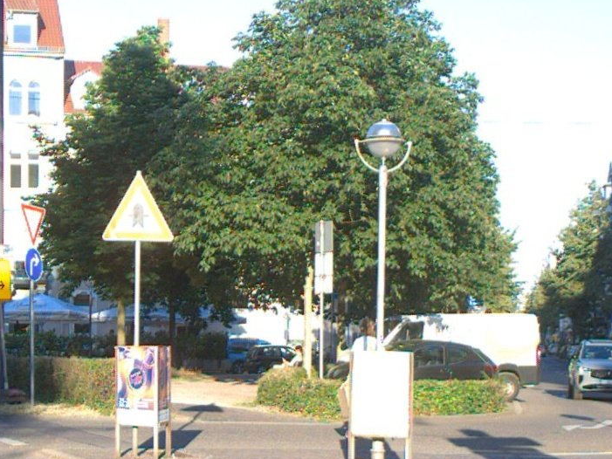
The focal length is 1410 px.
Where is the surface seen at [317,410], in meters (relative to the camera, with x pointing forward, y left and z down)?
(26.46, -0.22, 3.23)

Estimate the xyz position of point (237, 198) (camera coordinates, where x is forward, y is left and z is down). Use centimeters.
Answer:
(3195, 155, -67)

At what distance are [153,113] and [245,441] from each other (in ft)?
71.0

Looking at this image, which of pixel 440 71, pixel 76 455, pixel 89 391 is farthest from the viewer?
pixel 440 71

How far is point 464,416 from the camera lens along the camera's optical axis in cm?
2805

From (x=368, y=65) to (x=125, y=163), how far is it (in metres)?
10.8

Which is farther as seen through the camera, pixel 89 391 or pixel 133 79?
pixel 133 79

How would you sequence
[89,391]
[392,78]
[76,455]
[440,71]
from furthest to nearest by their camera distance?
1. [440,71]
2. [392,78]
3. [89,391]
4. [76,455]

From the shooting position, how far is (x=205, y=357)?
58.8 metres

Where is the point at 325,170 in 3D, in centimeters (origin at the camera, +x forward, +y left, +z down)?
(3533, -46, -137)

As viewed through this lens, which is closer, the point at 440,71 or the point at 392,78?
the point at 392,78

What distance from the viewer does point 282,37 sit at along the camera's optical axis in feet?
108

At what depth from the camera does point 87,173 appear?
133 ft

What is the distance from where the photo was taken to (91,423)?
2381cm

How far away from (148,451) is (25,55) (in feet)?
197

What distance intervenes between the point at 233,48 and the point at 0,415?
44.5 feet

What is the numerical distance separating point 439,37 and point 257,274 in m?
10.4

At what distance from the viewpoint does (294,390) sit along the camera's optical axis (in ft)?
88.3

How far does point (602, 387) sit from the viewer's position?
4350cm

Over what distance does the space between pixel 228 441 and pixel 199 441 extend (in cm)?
55

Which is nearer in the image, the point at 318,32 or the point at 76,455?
the point at 76,455

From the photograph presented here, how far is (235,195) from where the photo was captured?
115 ft

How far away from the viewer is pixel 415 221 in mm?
32852
